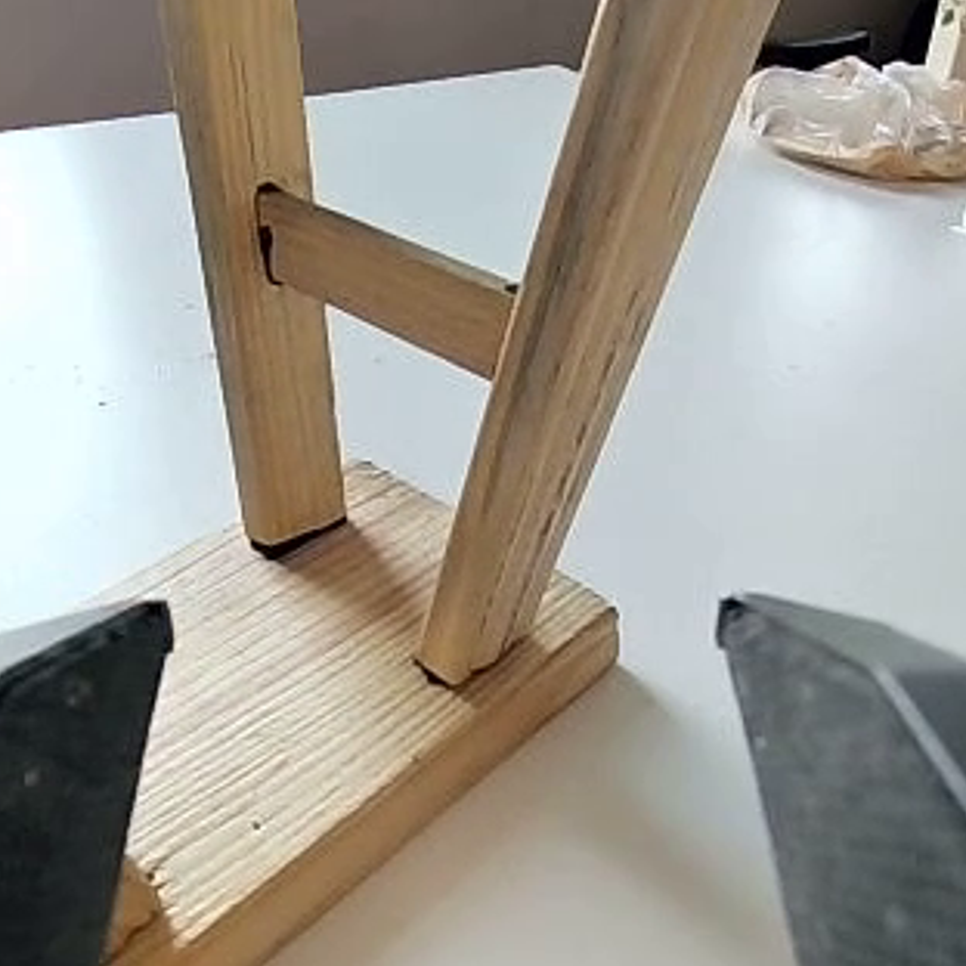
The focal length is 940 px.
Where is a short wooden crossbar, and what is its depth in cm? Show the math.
Position in the image: (388, 286)
Opposite edges: (360, 318), (395, 236)
Size in pixels = √((395 − 360)² + (318 − 236)²) = 89 px
Physical size ≈ 2.2 cm
Distance = focal length × physical size ÷ size in pixels = 940 × 2.2 ÷ 89 = 23.2 cm
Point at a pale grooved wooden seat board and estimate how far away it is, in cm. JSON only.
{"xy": [283, 729], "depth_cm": 25.2}
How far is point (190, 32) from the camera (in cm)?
21.8
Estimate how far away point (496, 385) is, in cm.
19.9
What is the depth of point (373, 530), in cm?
32.3
